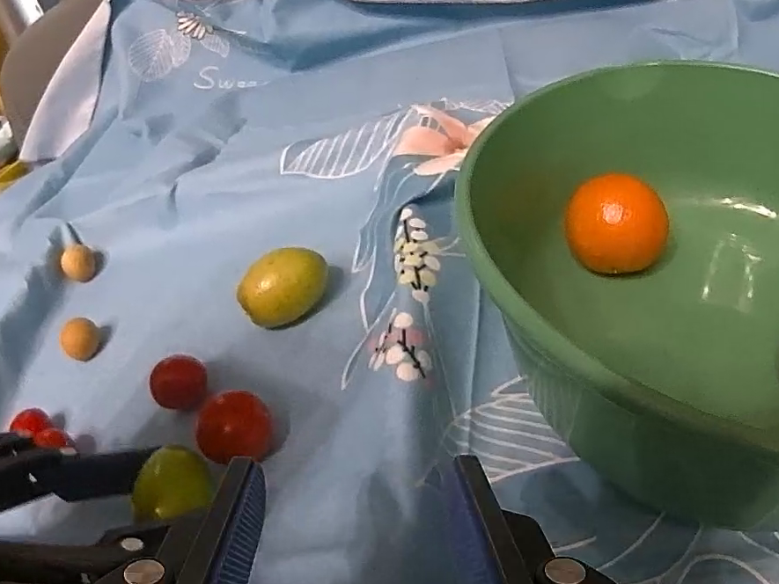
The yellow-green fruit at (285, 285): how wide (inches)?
Around 1.7 in.
